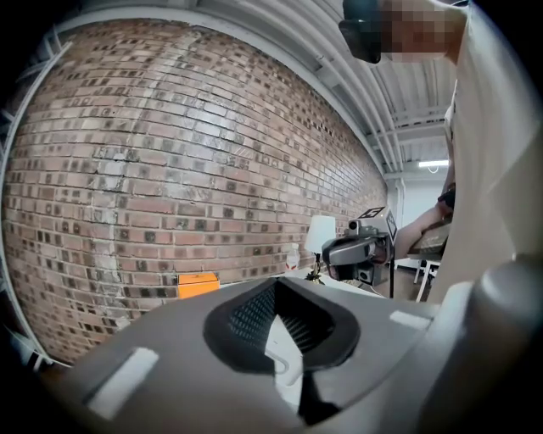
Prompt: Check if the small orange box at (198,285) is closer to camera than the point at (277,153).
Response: yep

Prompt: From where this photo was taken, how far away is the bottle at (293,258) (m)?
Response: About 0.634 m from the camera.

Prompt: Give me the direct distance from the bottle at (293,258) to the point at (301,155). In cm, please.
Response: 67.8 cm

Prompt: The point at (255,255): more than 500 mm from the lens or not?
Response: yep

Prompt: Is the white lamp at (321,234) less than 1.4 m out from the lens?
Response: yep

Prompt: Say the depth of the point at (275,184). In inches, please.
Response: Maybe 27.7 in.

